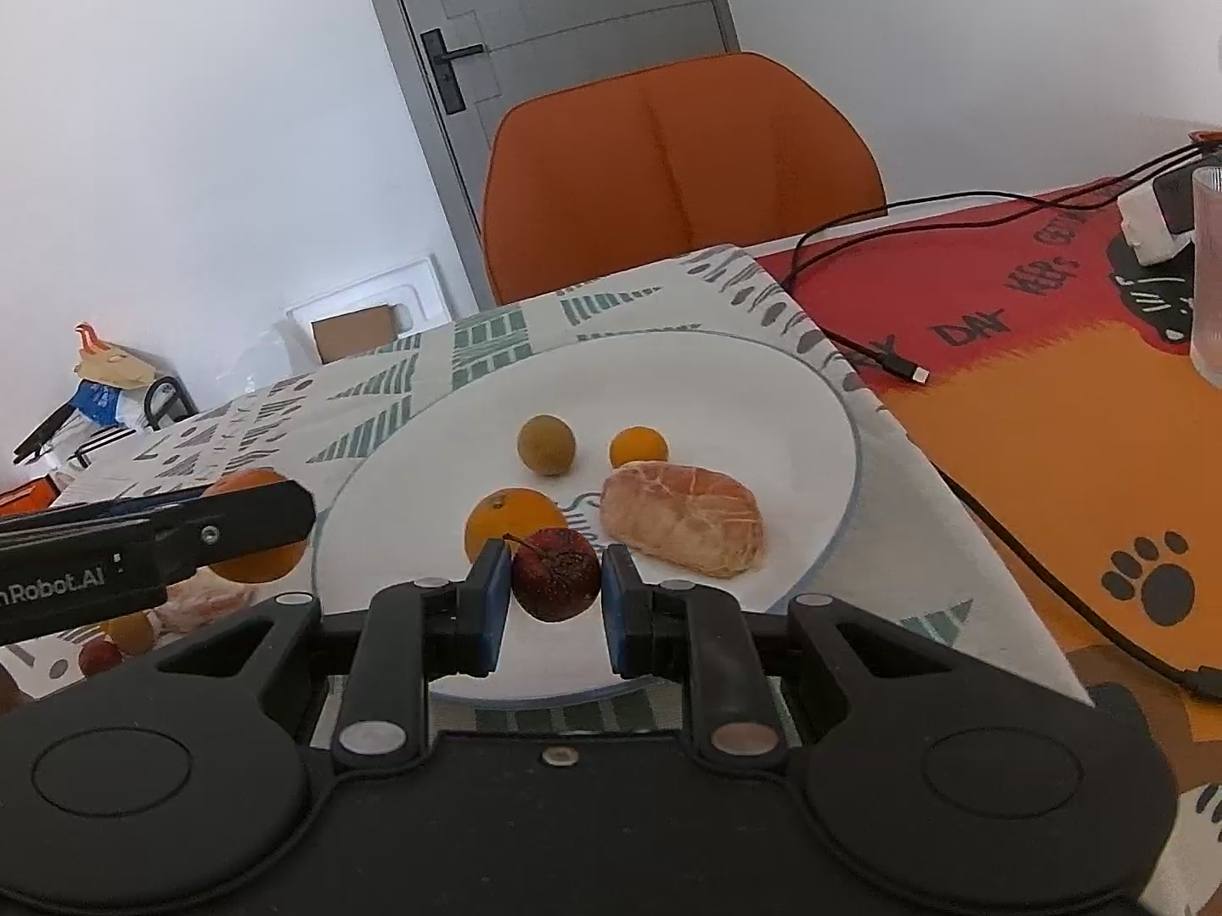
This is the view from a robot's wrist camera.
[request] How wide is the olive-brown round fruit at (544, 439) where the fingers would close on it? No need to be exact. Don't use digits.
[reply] twenty-six millimetres
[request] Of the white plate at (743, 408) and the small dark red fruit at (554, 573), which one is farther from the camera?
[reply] the white plate
